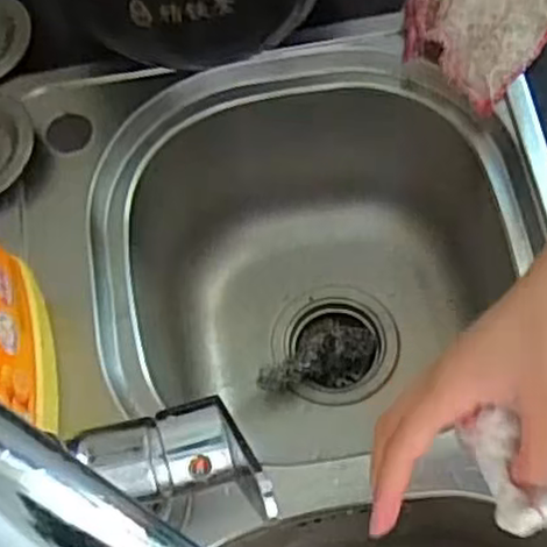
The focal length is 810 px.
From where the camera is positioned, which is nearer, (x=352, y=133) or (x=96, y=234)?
(x=96, y=234)

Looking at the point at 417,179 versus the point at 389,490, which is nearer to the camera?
the point at 389,490

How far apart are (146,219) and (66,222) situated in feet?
0.378

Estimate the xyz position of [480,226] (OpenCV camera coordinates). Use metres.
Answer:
(0.187, -0.043, 0.729)

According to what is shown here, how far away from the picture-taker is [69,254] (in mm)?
555

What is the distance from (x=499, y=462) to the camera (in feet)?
1.163

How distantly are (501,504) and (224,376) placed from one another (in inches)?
15.20

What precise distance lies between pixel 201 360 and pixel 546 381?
16.19 inches

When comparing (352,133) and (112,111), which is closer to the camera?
(112,111)

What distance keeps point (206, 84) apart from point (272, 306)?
8.16 inches

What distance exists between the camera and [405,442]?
0.356 m

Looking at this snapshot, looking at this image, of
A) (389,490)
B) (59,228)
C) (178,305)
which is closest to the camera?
(389,490)

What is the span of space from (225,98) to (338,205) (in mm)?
152

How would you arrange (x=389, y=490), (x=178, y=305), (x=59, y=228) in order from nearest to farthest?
(x=389, y=490)
(x=59, y=228)
(x=178, y=305)

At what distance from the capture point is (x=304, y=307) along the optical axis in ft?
2.366

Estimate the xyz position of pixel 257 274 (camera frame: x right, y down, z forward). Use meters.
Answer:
(-0.013, 0.001, 0.718)

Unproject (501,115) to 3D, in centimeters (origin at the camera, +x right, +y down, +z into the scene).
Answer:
(16.0, -11.1, 57.1)

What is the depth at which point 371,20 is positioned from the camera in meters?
0.608

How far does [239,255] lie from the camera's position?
71.0 cm

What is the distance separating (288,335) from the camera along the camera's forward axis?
71.9cm

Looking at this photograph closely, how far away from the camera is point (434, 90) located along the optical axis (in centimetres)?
59.6

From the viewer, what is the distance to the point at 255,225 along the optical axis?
2.316 ft

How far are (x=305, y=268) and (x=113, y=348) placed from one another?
0.237m
